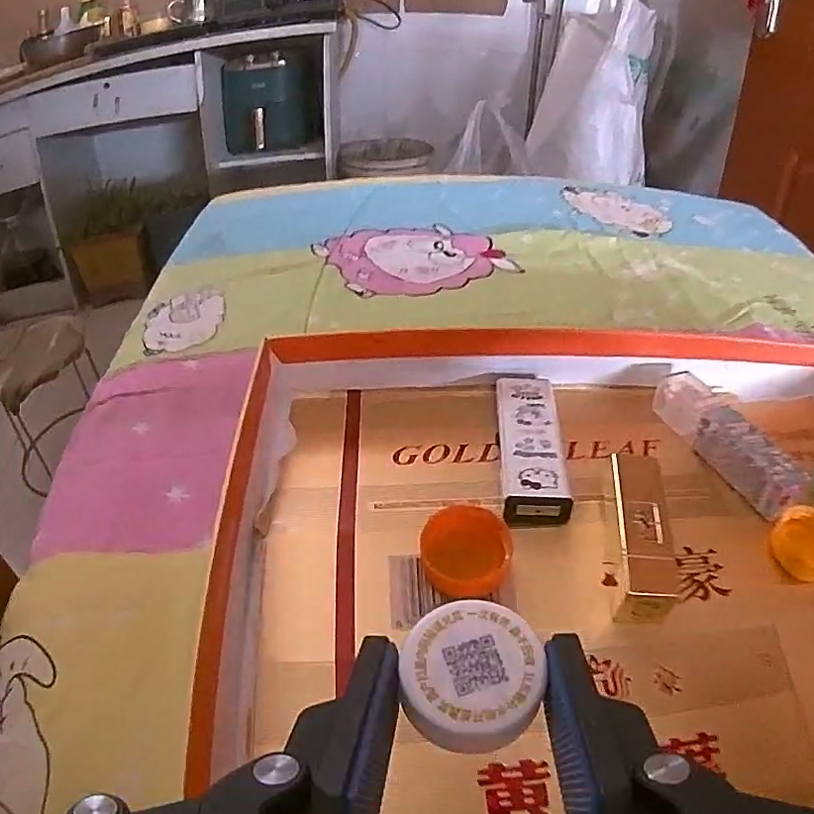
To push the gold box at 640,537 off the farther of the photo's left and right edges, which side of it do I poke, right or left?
Right
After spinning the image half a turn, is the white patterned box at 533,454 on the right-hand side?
No
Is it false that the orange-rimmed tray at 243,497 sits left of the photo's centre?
No
